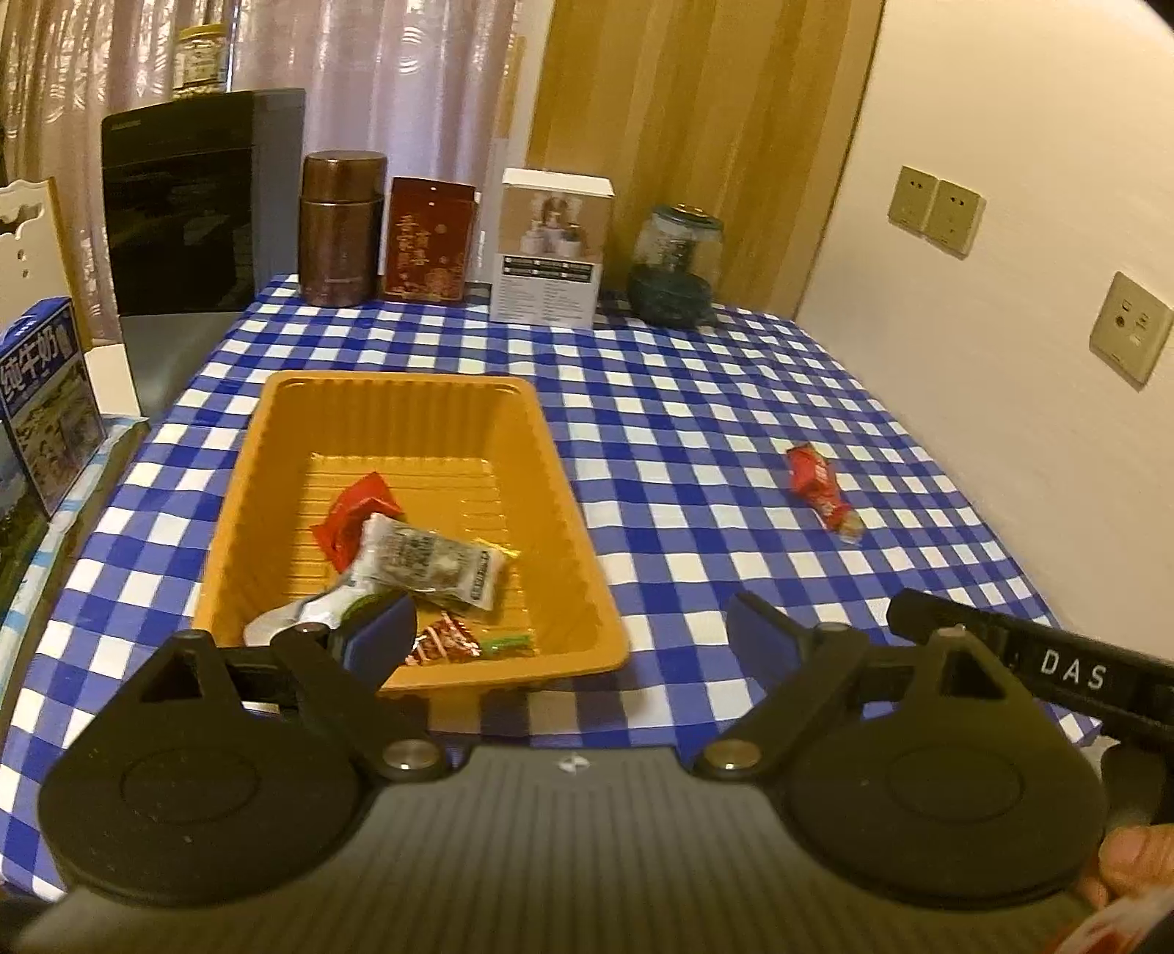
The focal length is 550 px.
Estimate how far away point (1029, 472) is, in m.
0.45
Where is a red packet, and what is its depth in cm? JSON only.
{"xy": [368, 494], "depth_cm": 33.7}
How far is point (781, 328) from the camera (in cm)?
84.9
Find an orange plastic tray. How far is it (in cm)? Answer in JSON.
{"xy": [462, 448], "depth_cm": 44.7}
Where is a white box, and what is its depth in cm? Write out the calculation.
Position in the image: (556, 216)
Endpoints: (498, 243), (603, 254)
Size in pixels = √((603 − 498)² + (254 − 243)²) = 106 px
Physical size ≈ 12.7 cm
Depth = focal length × physical size ÷ size in pixels = 550 × 12.7 ÷ 106 = 65.9 cm
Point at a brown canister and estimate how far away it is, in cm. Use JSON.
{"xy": [340, 216], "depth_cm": 57.8}
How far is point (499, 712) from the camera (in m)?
0.28
